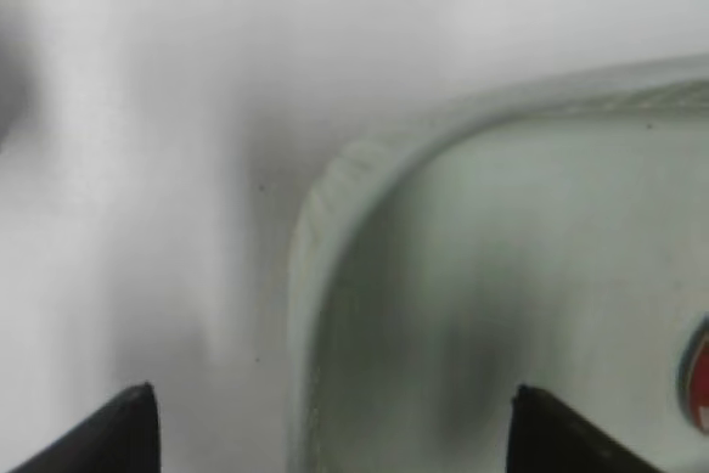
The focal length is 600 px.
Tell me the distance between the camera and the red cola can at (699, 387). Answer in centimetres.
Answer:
19.2 centimeters
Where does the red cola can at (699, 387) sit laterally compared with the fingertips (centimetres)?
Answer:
right 11.8 centimeters
